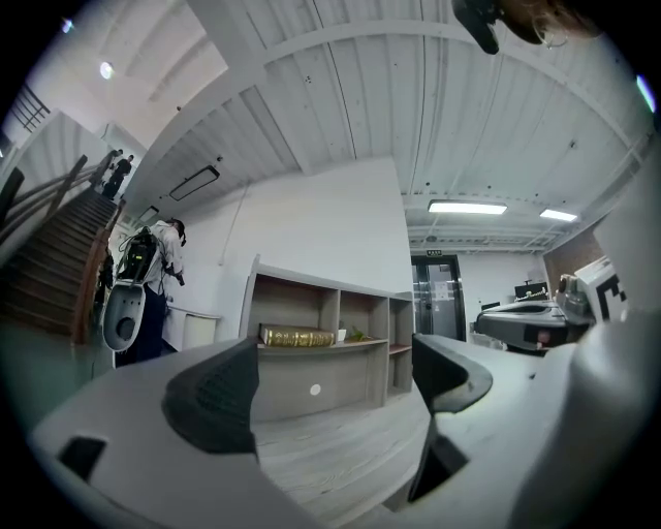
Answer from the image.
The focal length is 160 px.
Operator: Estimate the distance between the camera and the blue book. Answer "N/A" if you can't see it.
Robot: N/A
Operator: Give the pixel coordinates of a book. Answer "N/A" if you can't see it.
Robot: (296, 336)
